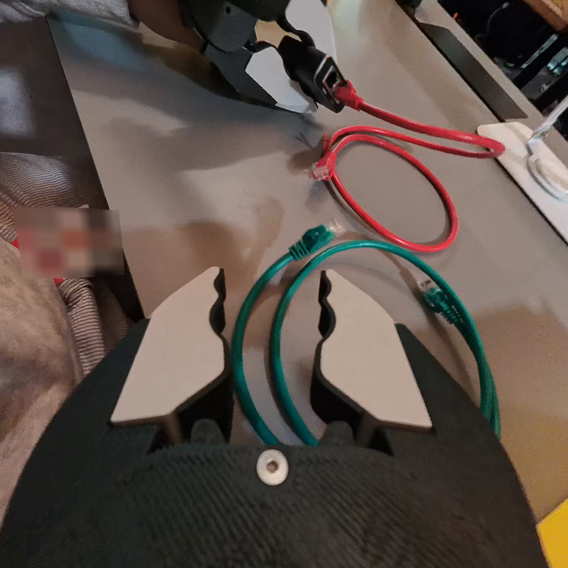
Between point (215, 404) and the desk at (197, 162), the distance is 19.2 cm.
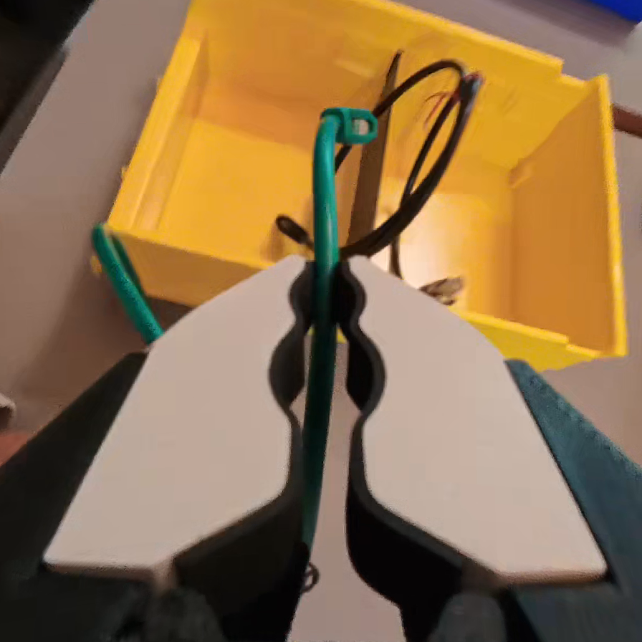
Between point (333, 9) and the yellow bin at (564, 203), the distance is 20.7 cm.
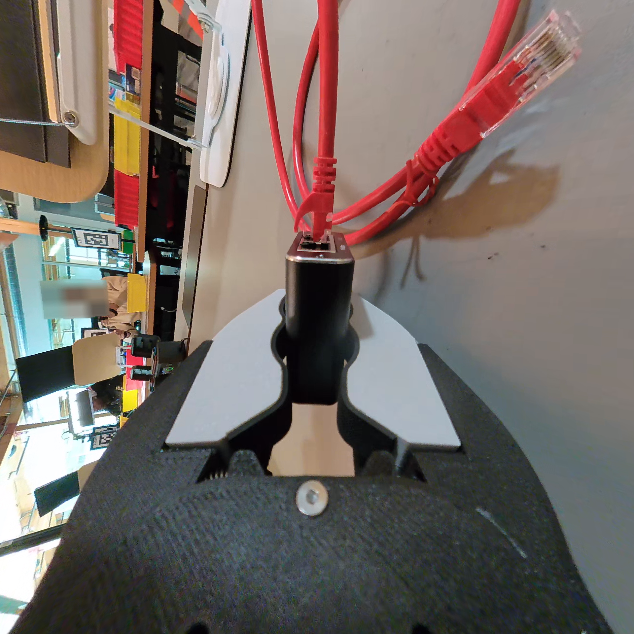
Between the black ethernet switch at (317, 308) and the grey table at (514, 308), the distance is 6.3 cm.
